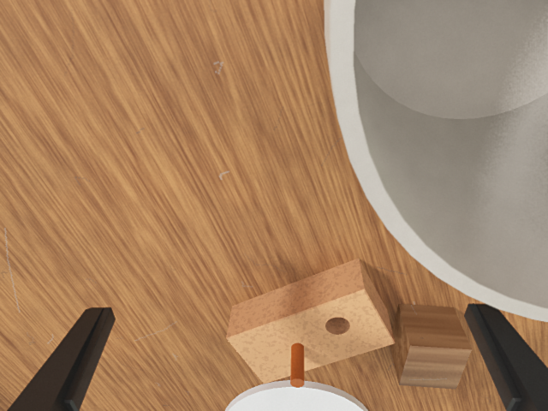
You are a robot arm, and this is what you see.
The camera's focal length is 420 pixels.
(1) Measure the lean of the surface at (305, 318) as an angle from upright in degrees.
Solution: Approx. 90°.
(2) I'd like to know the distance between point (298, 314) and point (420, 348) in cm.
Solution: Approx. 5 cm.
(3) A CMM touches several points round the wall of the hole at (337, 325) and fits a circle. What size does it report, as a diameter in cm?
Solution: Approx. 1 cm.
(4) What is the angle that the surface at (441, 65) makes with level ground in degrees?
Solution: Approx. 0°.
